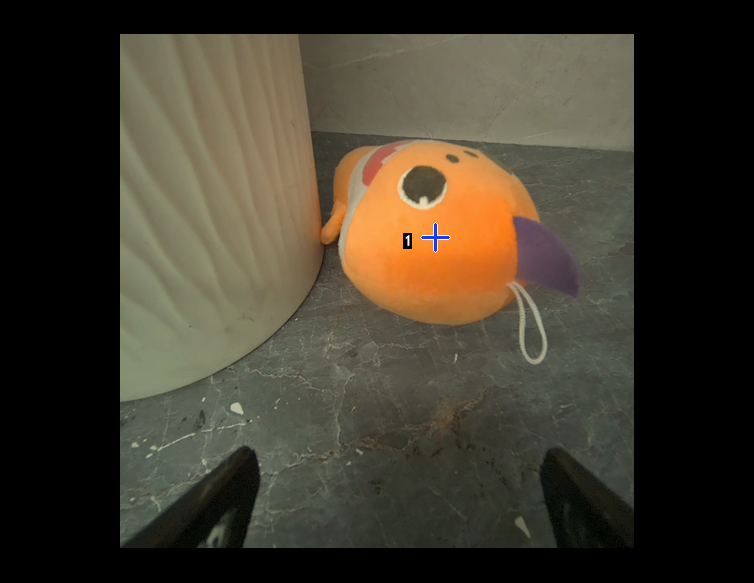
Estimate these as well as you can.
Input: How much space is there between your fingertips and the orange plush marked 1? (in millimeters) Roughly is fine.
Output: 85
